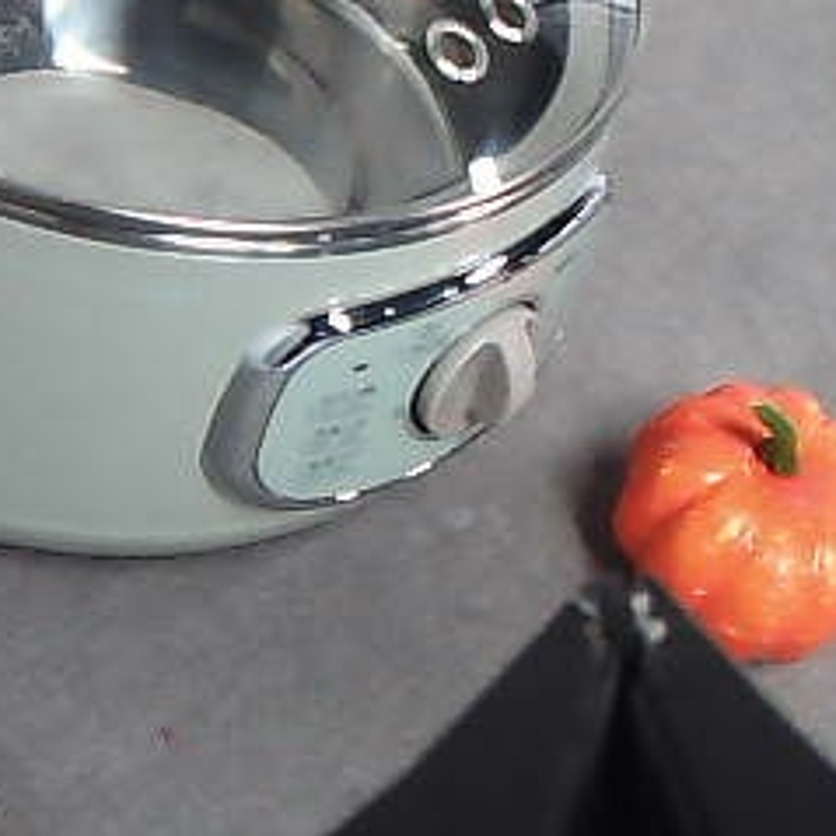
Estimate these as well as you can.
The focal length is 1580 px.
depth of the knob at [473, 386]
It's roughly 38.6cm from the lens.
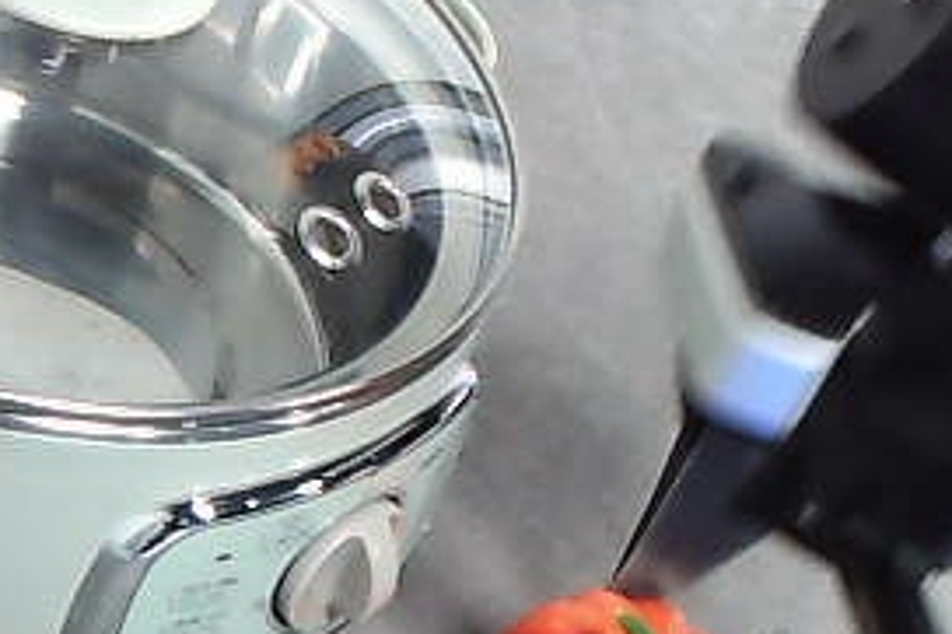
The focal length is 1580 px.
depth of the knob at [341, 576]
It's roughly 38.2cm from the lens.
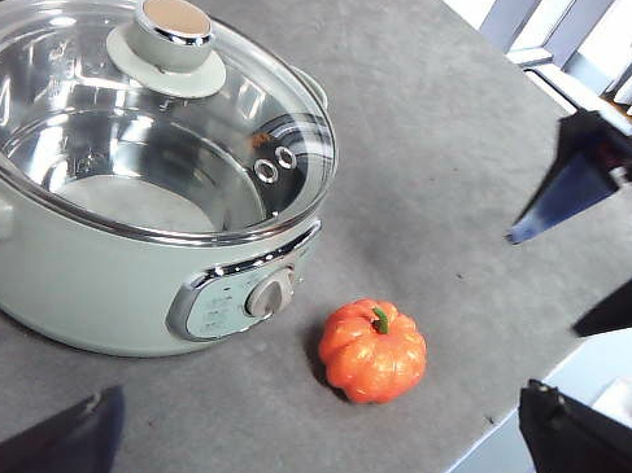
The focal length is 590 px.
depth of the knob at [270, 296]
It's roughly 38.3cm from the lens.
